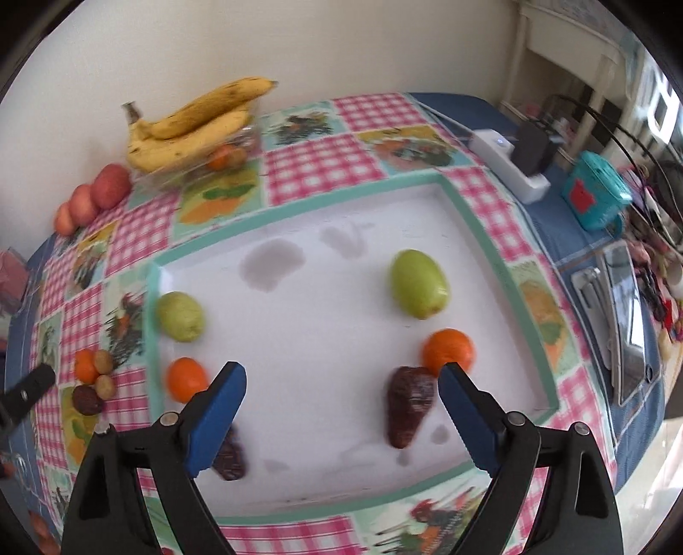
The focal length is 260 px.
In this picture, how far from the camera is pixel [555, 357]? Around 168 millimetres.
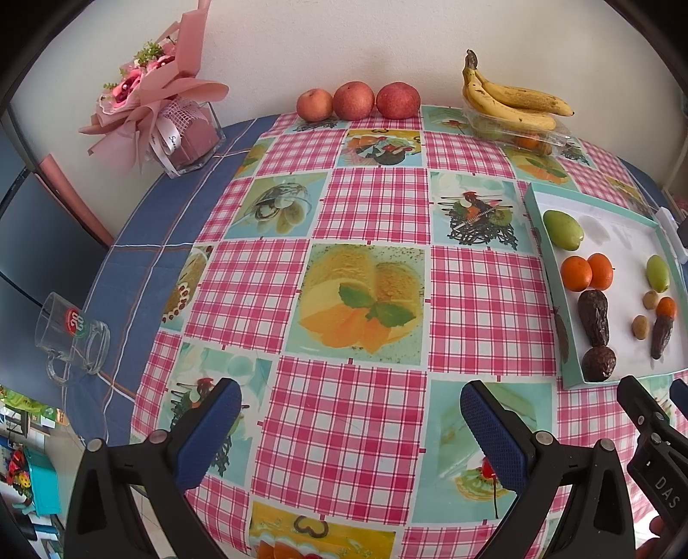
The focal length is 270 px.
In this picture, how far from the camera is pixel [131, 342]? Around 248 millimetres.
